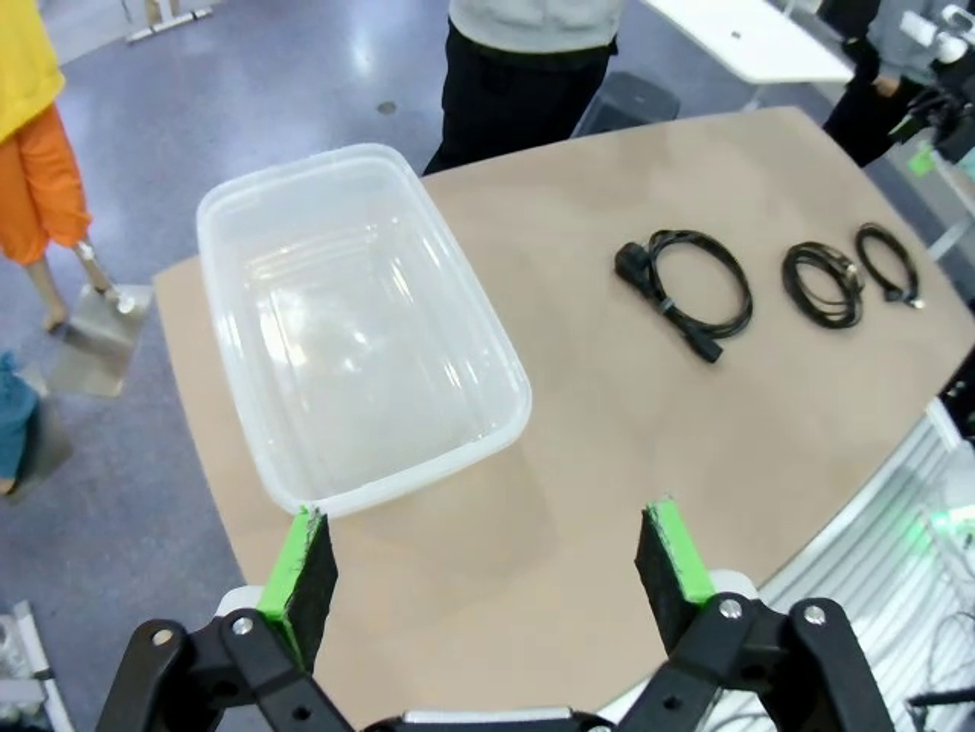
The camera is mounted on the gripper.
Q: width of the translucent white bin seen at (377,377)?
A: Just about 212 mm.
